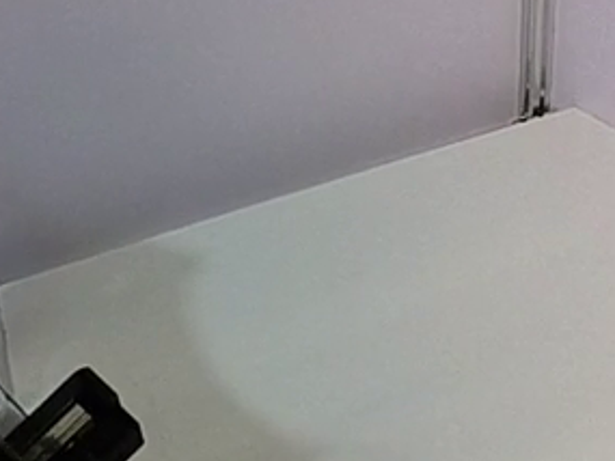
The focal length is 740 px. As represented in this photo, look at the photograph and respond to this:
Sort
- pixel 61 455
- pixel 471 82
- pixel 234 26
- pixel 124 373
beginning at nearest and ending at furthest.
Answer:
pixel 61 455 → pixel 124 373 → pixel 234 26 → pixel 471 82

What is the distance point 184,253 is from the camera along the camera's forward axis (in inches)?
26.75

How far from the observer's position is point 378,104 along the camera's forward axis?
2.732ft

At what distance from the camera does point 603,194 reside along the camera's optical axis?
70.5cm

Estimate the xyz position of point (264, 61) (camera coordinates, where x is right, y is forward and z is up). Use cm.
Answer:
(-4.3, 74.1, 17.3)

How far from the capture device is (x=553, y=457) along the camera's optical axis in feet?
1.48

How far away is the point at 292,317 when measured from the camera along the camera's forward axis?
591mm

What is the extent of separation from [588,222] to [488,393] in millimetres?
245

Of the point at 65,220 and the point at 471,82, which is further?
the point at 471,82

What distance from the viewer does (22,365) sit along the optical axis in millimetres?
563

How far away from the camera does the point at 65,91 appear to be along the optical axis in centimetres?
65.8

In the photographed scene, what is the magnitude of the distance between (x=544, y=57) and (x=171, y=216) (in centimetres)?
50.2

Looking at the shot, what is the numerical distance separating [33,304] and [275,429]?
272 mm

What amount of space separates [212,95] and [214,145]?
5.6cm

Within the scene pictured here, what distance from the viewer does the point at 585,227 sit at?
0.66 m

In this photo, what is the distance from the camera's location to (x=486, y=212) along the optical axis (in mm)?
694

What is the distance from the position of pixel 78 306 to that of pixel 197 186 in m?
0.21

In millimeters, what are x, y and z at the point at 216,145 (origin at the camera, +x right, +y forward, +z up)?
(-94, 763, 89)

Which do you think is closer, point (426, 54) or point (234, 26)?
point (234, 26)

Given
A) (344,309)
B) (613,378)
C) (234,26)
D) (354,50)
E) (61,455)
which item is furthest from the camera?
(354,50)

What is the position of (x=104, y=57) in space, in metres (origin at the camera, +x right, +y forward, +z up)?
(-0.188, 0.660, 0.164)

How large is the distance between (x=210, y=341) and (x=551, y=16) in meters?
0.58

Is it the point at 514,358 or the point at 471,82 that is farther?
the point at 471,82
